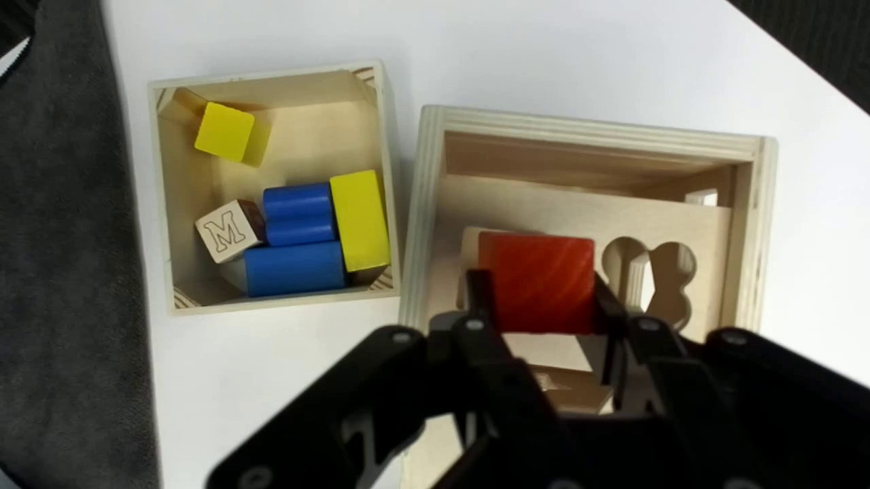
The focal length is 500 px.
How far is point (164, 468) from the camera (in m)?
0.343
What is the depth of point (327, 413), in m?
0.093
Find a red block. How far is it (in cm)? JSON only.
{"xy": [544, 271], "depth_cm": 15.0}
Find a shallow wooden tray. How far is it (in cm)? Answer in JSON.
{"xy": [271, 77], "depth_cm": 27.8}
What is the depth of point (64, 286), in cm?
33.1
